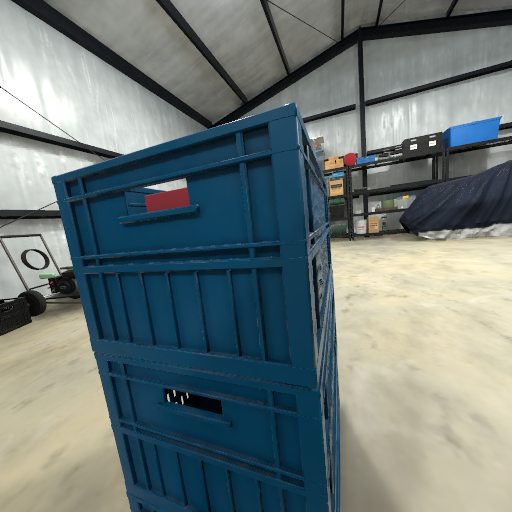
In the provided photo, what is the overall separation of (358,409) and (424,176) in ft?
23.064

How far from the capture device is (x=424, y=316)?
1.503 m

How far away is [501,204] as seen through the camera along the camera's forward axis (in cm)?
399.4

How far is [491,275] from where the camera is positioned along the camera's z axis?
214.7cm

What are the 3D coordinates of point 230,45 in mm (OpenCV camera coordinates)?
(-593, -4893, 5059)

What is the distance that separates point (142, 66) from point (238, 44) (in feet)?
7.401

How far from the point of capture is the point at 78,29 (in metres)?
3.734

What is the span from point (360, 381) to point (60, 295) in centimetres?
323.2

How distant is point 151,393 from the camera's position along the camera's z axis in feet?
1.221

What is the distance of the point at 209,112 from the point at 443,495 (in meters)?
8.650

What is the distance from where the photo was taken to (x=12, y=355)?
1.601m

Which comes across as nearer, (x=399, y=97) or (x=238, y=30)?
(x=238, y=30)

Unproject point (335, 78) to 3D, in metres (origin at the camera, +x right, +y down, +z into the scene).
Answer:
(2.250, -5.023, 6.159)

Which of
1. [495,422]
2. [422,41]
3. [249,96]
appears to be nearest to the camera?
[495,422]

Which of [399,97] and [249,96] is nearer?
[399,97]

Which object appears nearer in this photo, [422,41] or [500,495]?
[500,495]

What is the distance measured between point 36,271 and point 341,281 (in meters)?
4.193

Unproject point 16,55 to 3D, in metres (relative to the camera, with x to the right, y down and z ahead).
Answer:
(-3.366, -2.818, 3.059)

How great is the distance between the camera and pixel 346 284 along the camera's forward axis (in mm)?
2363

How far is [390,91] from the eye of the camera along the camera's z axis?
5.781m

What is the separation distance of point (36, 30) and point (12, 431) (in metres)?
5.287

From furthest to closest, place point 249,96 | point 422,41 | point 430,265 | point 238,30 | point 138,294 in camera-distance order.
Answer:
1. point 249,96
2. point 422,41
3. point 238,30
4. point 430,265
5. point 138,294

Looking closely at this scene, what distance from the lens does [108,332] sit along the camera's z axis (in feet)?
1.260
